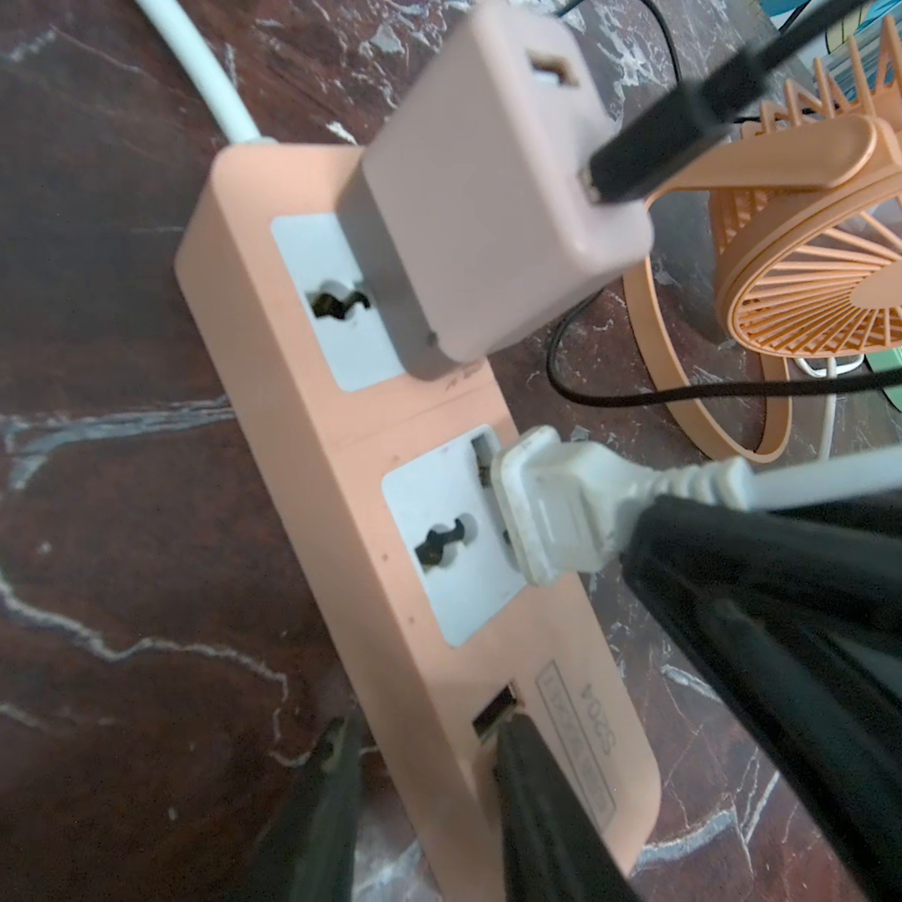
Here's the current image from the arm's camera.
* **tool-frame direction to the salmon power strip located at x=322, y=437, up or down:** up
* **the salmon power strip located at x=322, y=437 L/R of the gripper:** left
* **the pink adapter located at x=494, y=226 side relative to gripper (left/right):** right
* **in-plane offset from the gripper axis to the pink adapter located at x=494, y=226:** 1.1 centimeters right, 8.2 centimeters up
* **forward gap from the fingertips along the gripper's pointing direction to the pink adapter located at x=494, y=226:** 2.1 centimeters
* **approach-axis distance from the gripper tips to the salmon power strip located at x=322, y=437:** 1.9 centimeters
